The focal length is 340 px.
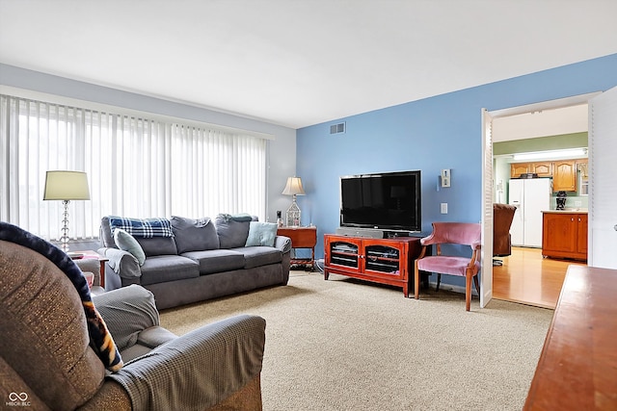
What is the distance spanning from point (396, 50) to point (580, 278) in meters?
2.36

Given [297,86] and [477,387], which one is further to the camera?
[297,86]

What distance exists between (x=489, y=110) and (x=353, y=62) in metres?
1.72

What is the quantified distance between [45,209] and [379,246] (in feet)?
12.3

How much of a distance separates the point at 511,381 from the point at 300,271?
356 cm

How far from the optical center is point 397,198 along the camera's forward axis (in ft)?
14.0

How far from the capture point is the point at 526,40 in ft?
9.18

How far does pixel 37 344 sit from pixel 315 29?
2591 millimetres

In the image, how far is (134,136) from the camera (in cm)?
420

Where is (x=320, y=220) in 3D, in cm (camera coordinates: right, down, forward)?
(21, 26, 577)

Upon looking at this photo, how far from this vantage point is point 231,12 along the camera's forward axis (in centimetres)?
240

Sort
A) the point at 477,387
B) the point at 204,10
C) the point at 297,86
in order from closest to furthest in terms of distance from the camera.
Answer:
the point at 477,387 < the point at 204,10 < the point at 297,86

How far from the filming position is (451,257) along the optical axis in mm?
3875

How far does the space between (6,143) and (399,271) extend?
434cm

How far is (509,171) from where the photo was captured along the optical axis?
8.55m

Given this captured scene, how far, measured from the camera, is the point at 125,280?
3113mm

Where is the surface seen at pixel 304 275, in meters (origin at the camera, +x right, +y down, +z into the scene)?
(-0.06, 1.04, 4.98)

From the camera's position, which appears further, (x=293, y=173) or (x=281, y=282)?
(x=293, y=173)

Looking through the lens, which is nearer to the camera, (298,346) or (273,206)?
(298,346)

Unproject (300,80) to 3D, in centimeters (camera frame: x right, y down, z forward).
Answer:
(-9, -138, 373)

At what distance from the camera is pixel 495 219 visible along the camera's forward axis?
17.3ft

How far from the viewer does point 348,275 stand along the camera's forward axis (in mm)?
4477

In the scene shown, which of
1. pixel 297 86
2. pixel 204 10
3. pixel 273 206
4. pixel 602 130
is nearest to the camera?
pixel 204 10
